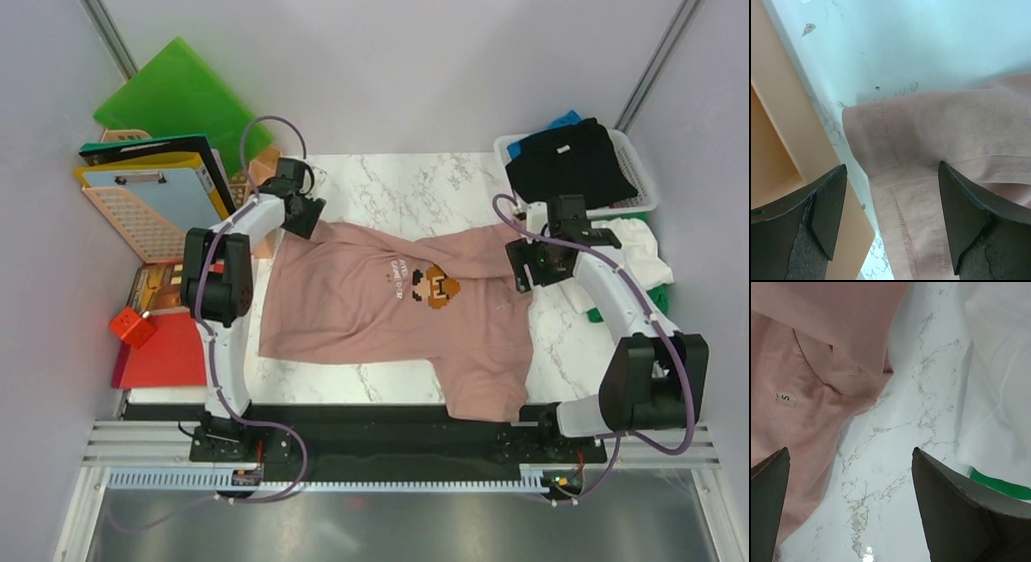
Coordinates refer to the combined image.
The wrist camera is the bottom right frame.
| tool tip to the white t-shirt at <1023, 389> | 13.3 cm |
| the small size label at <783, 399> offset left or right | left: 5.6 cm |
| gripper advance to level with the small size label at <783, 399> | 8.1 cm |
